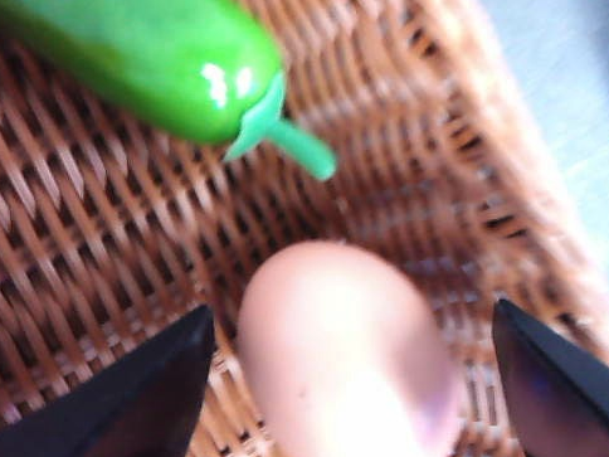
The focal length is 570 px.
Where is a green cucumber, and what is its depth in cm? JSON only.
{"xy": [108, 16], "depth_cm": 10.7}
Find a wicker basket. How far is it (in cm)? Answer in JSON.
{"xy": [447, 67], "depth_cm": 11.5}
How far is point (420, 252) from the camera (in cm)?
13.8
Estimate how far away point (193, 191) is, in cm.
14.3
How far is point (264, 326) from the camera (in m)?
0.118
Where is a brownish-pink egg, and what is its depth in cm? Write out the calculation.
Location: (346, 363)
Edges: (265, 417), (433, 321)
Apparent size = √((433 − 265)² + (417 − 321)²) = 193 px
Physical size ≈ 4.0 cm
Depth = focal length × physical size / apparent size = 570 × 4.0 / 193 = 11.8 cm
